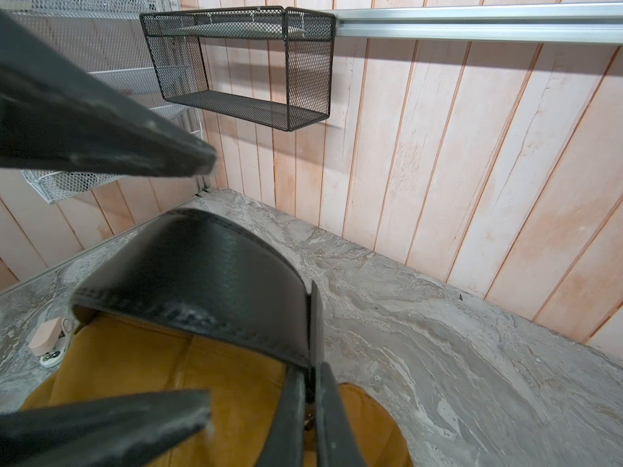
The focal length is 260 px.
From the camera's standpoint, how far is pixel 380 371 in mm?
365

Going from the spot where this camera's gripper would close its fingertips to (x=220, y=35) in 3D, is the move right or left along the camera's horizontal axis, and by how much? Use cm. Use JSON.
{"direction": "left", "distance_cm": 13.4}

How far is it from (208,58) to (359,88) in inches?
15.10

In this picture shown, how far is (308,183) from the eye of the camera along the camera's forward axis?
59.8 centimetres

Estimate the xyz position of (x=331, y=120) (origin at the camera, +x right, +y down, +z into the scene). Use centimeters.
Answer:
(3.9, -20.3, 49.6)

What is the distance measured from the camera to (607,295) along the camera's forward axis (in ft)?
1.167

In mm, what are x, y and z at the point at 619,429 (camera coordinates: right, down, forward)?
(363, 215, 309)

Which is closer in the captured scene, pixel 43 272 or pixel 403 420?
pixel 403 420

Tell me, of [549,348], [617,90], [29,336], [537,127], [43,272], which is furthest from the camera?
[43,272]

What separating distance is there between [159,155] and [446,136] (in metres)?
0.424

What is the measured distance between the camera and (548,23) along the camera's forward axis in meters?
0.272

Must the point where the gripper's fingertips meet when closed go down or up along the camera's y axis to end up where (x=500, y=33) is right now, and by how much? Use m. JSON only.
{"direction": "up", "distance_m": 0.258}

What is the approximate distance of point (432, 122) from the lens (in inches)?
15.77

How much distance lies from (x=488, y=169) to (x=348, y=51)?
280mm

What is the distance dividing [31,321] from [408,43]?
724 mm

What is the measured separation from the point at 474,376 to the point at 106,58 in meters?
0.824

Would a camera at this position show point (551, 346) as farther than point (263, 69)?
No

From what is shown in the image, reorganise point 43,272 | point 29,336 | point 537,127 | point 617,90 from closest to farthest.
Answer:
point 617,90
point 537,127
point 29,336
point 43,272

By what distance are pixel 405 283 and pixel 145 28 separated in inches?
25.17

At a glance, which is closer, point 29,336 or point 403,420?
point 403,420

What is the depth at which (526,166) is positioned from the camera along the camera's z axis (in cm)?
35.5

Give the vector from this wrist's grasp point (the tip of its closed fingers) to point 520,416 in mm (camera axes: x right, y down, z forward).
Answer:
(255, 159, 225)

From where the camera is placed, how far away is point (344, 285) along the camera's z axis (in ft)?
1.602

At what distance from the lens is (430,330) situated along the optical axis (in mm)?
412

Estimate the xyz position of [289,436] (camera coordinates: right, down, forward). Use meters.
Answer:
(-0.005, 0.045, 0.063)

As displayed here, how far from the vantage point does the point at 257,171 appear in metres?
0.682

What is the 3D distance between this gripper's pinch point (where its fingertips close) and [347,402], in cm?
14.3
